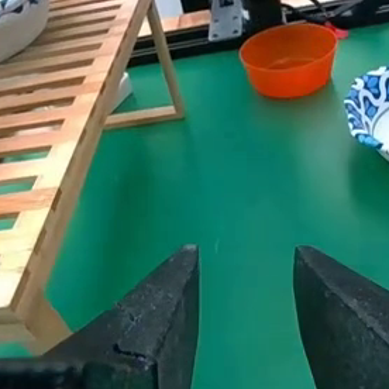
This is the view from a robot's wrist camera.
1. What's the straight distance from point (x=179, y=96) over to point (x=73, y=324)?
1: 0.983 m
2: 0.302 m
3: 0.545 m
2: 0.302 m
2. Is point (x=220, y=212) less than 0.2 m away from where the picture was taken?
1: No
2: Yes
1: No
3. In this image, is point (x=324, y=188) over 0.27 m away from the camera?
1: Yes
2: No
1: Yes
4. How far into the scene is point (x=237, y=158), counting from the camera?
1: 0.492 m
2: 0.229 m
3: 0.107 m
4: 1.057 m
1: 0.492 m
5. Which is the more faraway one, point (x=388, y=154) or point (x=179, y=96)?
1: point (x=179, y=96)
2: point (x=388, y=154)
1: point (x=179, y=96)
6. From this vantage point, how far off is point (x=251, y=384)?
1: 0.769 m
2: 0.490 m
3: 0.312 m
4: 0.199 m
3: 0.312 m
